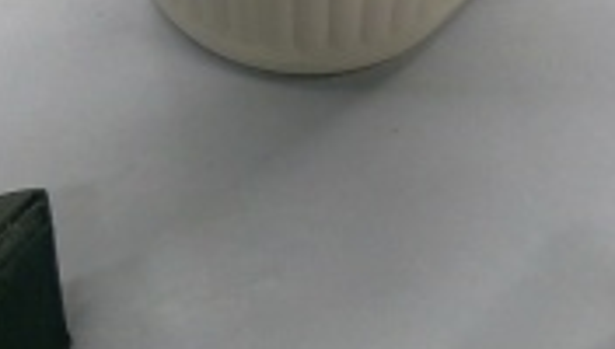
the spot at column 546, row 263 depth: 10.8 centimeters
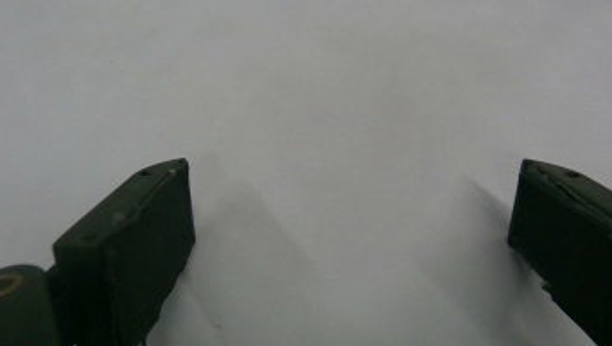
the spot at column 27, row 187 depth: 11.0 centimeters
